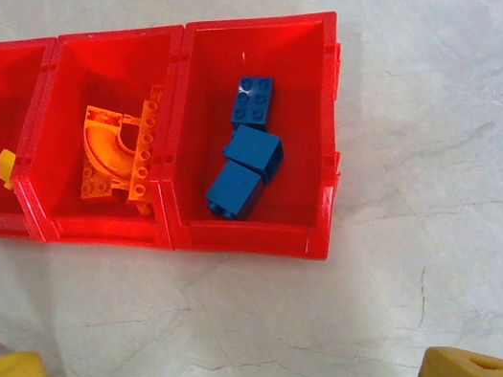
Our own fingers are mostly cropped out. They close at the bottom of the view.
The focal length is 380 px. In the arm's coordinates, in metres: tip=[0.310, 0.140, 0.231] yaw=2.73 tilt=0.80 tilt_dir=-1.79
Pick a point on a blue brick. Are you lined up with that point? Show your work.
Blue brick: pixel (235, 191)
Where the gripper would land if lowered straight down: (283, 358)
Offset right in the image ≈ -0.030 m
Offset up in the image ≈ 0.128 m
Image right, in the arm's axes = (cos(yaw), sin(yaw)) = (cos(2.73), sin(2.73)) = (-0.916, 0.400)
Image up, in the arm's axes = (-sin(yaw), cos(yaw)) = (-0.400, -0.916)
Move = offset right * image right + offset up * image up = -0.030 * (-0.916, 0.400) + 0.128 * (-0.400, -0.916) = (-0.024, -0.129) m
New position = tip + move = (0.310, 0.140) + (-0.024, -0.129) = (0.286, 0.011) m
Length of the move = sqrt((-0.024)^2 + (-0.129)^2) = 0.131 m
Lined up (within 0.02 m)? 0.131 >= 0.02, so no
